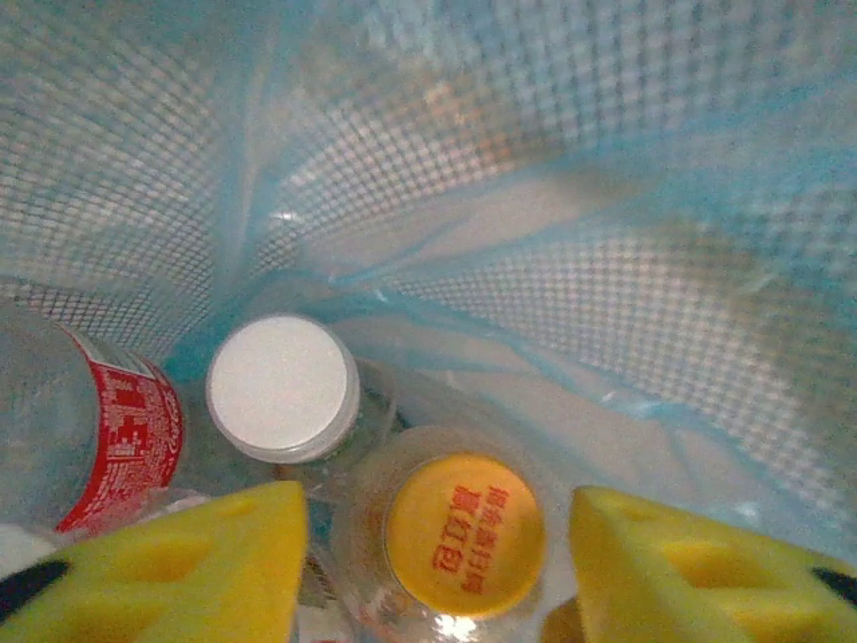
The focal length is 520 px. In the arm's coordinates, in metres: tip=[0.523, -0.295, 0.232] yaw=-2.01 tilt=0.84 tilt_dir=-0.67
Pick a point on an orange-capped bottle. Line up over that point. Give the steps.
Orange-capped bottle: pixel (463, 535)
Where the gripper would land: (434, 512)
Offset right in the image ≈ 0.006 m
Offset up in the image ≈ -0.004 m
Image right, in the arm's axes = (cos(yaw), sin(yaw)) = (cos(-2.01), sin(-2.01)) = (-0.425, -0.905)
Image up, in the arm's axes = (-sin(yaw), cos(yaw)) = (0.905, -0.425)
Move = offset right · image right + offset up · image up = 0.006 · (-0.425, -0.905) + (-0.004) · (0.905, -0.425) = (-0.006, -0.004) m
Target = tip + move = (0.523, -0.295) + (-0.006, -0.004) = (0.517, -0.299) m
Length of the move = √((-0.006)² + (-0.004)²) = 0.007 m
Lined up already (within 0.02 m)? 0.007 < 0.02, so yes
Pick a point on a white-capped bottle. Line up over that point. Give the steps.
White-capped bottle: pixel (281, 385)
Where the gripper would land: (434, 512)
Offset right in the image ≈ -0.030 m
Offset up in the image ≈ 0.030 m
Image right, in the arm's axes = (cos(yaw), sin(yaw)) = (cos(-2.01), sin(-2.01)) = (-0.425, -0.905)
Image up, in the arm's axes = (-sin(yaw), cos(yaw)) = (0.905, -0.425)
Move = offset right · image right + offset up · image up = -0.030 · (-0.425, -0.905) + 0.030 · (0.905, -0.425) = (0.040, 0.014) m
Target = tip + move = (0.523, -0.295) + (0.040, 0.014) = (0.563, -0.281) m
Length of the move = √(0.040² + 0.014²) = 0.042 m
Lined up already (within 0.02 m)? 0.042 ≥ 0.02, so no
